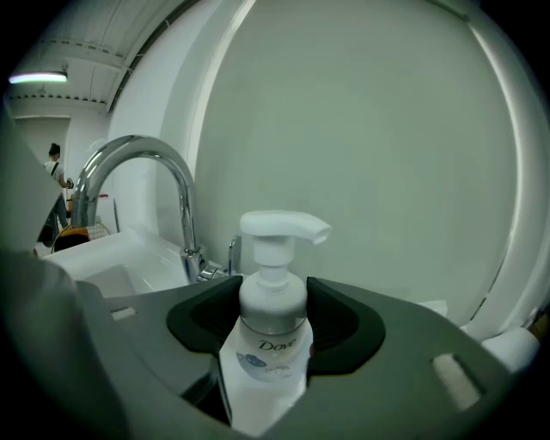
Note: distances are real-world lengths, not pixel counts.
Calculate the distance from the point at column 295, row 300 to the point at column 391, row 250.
Approximately 33 cm.

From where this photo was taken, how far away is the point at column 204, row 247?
Approximately 19 cm.

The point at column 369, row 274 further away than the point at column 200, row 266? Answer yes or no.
Yes.

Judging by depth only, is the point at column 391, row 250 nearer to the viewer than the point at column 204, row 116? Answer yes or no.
Yes.

